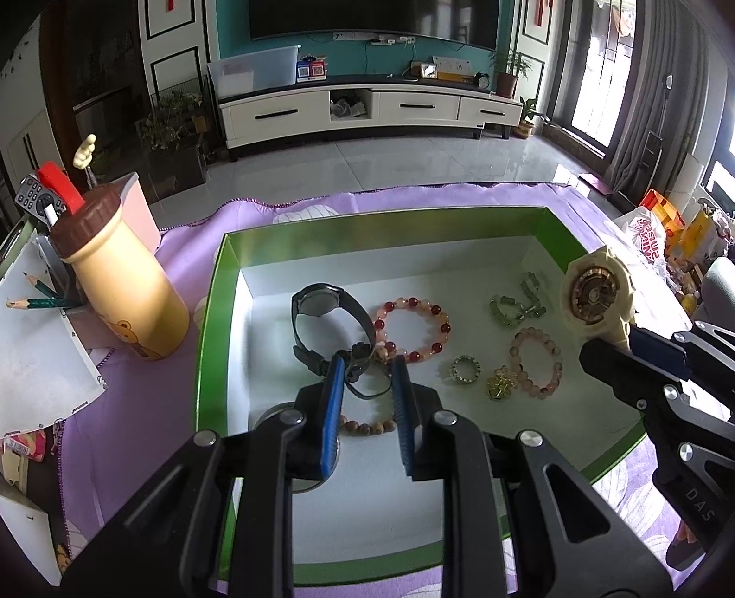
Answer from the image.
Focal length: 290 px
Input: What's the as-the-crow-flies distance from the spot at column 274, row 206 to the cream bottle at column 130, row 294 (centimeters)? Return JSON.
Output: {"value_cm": 21.0}
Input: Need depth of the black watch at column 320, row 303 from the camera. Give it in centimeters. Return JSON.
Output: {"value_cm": 21.2}
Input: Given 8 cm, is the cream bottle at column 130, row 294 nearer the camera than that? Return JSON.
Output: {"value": false}
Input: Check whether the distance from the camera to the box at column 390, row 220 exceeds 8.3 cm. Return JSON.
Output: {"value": true}
